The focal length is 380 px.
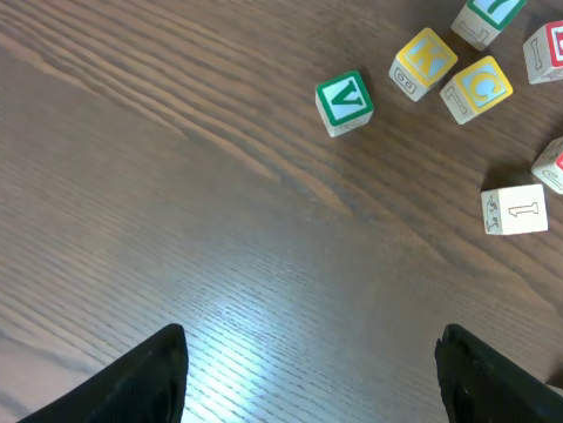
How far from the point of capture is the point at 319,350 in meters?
0.27

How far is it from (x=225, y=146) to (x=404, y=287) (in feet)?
0.54

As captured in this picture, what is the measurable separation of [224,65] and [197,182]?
0.09 m

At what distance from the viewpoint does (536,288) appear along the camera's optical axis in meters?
0.26

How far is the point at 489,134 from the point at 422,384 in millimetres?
187

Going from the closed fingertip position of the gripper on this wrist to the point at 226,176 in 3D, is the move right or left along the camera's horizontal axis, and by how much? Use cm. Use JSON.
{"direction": "left", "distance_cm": 4.6}

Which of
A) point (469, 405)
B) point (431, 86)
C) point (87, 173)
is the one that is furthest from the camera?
point (87, 173)

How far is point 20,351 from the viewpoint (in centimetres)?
29.6

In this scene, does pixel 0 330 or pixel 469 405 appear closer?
pixel 469 405

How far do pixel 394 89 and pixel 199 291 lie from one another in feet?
0.67

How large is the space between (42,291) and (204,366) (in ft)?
0.44

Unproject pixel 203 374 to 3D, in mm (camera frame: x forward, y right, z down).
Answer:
(281, -56, 118)

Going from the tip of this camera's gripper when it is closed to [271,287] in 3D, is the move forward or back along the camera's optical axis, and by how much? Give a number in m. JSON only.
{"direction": "forward", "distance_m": 0.183}

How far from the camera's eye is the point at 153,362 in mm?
78

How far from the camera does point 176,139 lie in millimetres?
289

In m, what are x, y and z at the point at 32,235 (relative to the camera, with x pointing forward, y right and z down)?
(0.298, -0.187, 0.018)

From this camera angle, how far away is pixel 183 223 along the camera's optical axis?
28.7 centimetres

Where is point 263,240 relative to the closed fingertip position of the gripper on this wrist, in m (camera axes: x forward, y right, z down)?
(0.185, -0.019, -0.013)

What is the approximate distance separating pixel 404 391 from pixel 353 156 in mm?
173

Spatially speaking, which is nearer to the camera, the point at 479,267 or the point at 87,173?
the point at 479,267

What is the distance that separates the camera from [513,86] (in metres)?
0.27

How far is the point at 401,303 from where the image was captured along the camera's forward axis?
0.880ft

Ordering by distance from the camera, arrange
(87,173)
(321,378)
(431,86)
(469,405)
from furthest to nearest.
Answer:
(87,173) → (321,378) → (431,86) → (469,405)

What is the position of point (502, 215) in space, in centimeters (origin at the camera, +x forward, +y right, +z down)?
(23.4, 14.2, 0.3)

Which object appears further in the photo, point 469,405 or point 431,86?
point 431,86

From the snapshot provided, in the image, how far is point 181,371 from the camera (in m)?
0.10

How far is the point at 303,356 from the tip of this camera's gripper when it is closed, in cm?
19.3
